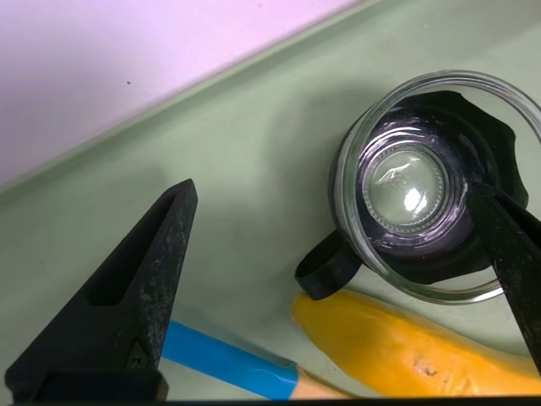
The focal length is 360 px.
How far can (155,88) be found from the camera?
0.163 metres

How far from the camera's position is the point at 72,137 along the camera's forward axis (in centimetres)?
16.4

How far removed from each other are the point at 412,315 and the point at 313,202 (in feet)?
0.208

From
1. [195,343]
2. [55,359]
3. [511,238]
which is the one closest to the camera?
[55,359]

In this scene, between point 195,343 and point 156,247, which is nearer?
point 156,247

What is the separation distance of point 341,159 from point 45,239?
13.2 cm

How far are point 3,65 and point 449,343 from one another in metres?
0.215

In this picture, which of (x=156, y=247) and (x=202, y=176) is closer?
(x=156, y=247)

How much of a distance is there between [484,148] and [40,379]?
0.148m

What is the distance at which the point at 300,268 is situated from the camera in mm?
147

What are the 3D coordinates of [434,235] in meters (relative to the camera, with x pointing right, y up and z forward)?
(0.072, -0.014, 0.152)

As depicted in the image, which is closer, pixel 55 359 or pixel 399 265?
pixel 55 359

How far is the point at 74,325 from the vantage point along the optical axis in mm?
73

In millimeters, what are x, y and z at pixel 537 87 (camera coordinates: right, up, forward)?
(126, 54, 159)

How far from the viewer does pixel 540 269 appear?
77 millimetres

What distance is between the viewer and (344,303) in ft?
0.445

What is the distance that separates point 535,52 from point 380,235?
0.114m

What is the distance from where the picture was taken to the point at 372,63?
0.160m

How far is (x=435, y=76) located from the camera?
11.6 centimetres

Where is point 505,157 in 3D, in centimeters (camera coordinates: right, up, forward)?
(9.0, 1.7, 13.0)

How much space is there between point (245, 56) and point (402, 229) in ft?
0.340

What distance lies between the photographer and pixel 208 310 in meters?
0.165

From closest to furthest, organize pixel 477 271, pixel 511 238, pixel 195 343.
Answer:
pixel 511 238 → pixel 477 271 → pixel 195 343
